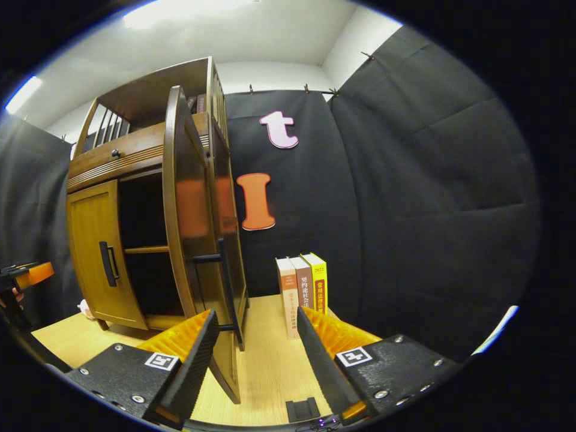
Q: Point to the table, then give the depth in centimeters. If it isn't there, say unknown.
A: <264, 354>, 43 cm
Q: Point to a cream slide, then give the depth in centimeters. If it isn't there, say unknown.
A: unknown
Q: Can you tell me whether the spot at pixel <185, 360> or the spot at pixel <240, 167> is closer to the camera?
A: The spot at pixel <185, 360>
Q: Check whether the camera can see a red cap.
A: No
